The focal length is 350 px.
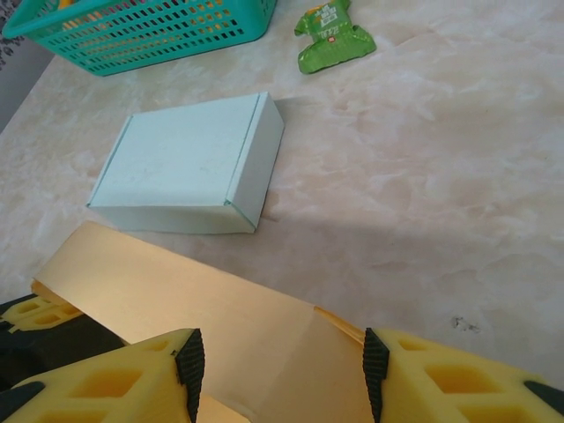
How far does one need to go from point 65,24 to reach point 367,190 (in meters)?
0.386

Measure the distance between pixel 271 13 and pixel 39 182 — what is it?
1.143 feet

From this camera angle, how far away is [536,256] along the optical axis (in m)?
0.185

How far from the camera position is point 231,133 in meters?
0.263

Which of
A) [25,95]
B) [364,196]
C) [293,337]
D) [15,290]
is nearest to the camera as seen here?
[293,337]

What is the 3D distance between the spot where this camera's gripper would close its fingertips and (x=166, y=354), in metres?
0.032

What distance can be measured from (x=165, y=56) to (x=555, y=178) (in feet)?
1.369

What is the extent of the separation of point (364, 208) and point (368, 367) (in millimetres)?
158

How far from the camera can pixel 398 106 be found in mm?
266

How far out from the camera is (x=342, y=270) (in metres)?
0.224

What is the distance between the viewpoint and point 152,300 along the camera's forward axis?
0.141 metres

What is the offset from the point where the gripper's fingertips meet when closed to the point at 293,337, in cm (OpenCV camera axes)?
(0.3, 0.5, 2.2)

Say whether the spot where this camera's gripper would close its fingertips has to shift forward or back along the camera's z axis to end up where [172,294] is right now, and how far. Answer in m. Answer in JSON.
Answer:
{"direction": "forward", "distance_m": 0.046}

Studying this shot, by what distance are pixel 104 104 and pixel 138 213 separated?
254 millimetres

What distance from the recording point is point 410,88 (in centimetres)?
26.9

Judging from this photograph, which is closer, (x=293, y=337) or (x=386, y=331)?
(x=386, y=331)

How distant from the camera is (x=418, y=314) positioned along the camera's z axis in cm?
19.5

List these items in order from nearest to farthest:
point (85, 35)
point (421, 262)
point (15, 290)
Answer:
point (421, 262), point (15, 290), point (85, 35)

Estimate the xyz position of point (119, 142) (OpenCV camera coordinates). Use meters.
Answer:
(-0.152, -0.068, 0.321)

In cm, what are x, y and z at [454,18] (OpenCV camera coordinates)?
(14.2, -16.2, 28.4)

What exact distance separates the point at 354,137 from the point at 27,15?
1.491 feet

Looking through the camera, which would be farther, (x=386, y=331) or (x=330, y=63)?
(x=330, y=63)

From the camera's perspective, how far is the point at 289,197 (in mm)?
267

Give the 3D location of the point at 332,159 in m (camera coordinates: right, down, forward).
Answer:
(0.039, -0.043, 0.268)

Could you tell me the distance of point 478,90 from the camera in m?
0.245

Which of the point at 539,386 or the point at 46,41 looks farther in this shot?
the point at 46,41

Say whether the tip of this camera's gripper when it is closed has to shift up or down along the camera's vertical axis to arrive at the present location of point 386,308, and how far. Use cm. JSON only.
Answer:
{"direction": "down", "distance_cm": 2.0}
